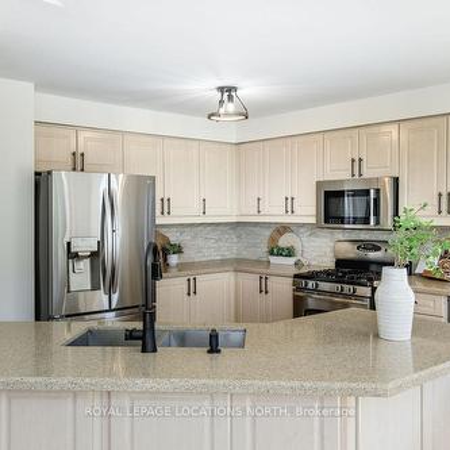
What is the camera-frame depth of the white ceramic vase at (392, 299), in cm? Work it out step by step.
Edges: (395, 266), (395, 341)
Actual size across the view ≈ 30.7 cm
Size in pixels = 341 - 266 = 75 px
Focal length ≈ 530 px
Distance = focal length × actual size / size in pixels = 530 × 30.7 / 75 = 216.9 cm
